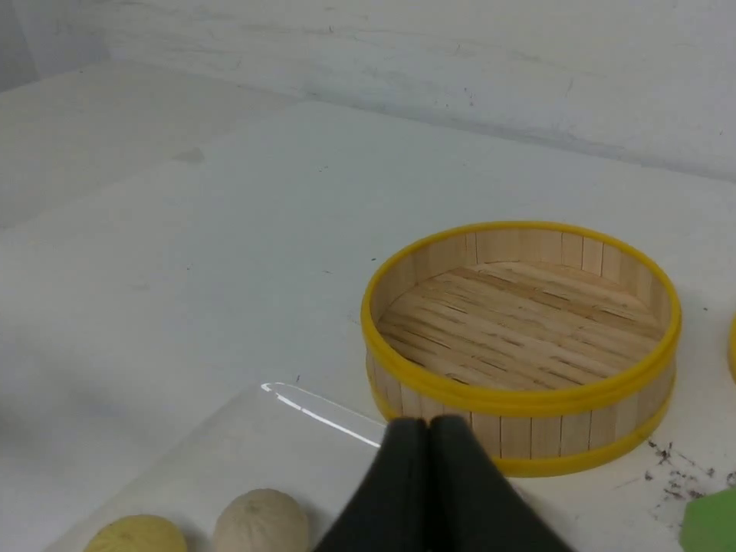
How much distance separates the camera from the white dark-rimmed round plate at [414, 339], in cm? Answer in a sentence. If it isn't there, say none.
none
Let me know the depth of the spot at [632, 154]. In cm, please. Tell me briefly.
81.9cm.
